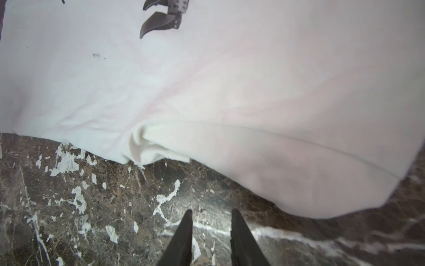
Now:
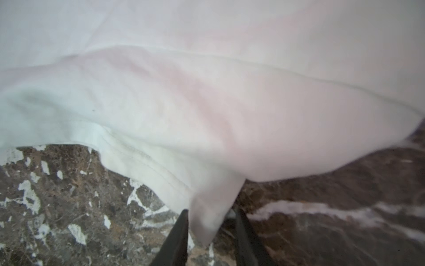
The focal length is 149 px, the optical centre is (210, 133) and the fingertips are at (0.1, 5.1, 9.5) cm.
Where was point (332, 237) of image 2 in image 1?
[305, 261]
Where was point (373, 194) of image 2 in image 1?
[335, 230]
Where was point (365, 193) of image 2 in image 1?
[329, 229]
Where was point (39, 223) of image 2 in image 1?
[83, 221]
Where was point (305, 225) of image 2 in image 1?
[285, 248]
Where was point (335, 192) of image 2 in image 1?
[308, 225]
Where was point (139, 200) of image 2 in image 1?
[162, 213]
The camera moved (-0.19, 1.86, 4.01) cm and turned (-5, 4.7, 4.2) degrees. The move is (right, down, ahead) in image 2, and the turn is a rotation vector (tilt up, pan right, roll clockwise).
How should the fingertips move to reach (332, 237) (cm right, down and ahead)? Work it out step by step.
In image 1: (305, 261)
Lens distortion: small
Corrected for the turn = (305, 261) rotated by (5, -4.7, -4.2) degrees = (291, 229)
Shift in x = 291 − 332 = -41 px
Pixels from centre = 291 − 210 = 81 px
Depth = (focal length × move right − pixels from centre × move ahead) / shift = (149 × (-0.19) − 81 × 4.01) / (-41) = (-28.31 − 324.81) / (-41) = -353.12 / (-41) = 8.6 cm
Right of the camera ≈ 7.1 cm
Down from the camera ≈ 5.6 cm
Offset = (right, down, depth) − fingertips = (7.1, 5.6, 8.6) − (0.1, 5.1, 9.5) = (7.0, 0.5, -0.9) cm
Would the fingertips close on that exact spot? no
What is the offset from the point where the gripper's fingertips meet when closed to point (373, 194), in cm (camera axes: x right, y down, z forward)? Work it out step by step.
In image 1: (335, 230)
Lens distortion: small
Corrected for the turn = (335, 230) rotated by (5, -4.7, -4.2) degrees = (316, 199)
Shift in x = 316 − 373 = -57 px
Pixels from centre = 316 − 210 = 106 px
Depth = (focal length × move right − pixels from centre × move ahead) / shift = (149 × (-0.19) − 106 × 4.01) / (-57) = (-28.31 − 425.06) / (-57) = -453.37 / (-57) = 8.0 cm
Right of the camera ≈ 8.8 cm
Down from the camera ≈ 3.0 cm
Offset = (right, down, depth) − fingertips = (8.8, 3.0, 8.0) − (0.1, 5.1, 9.5) = (8.7, -2.1, -1.5) cm
Would the fingertips close on that exact spot? no
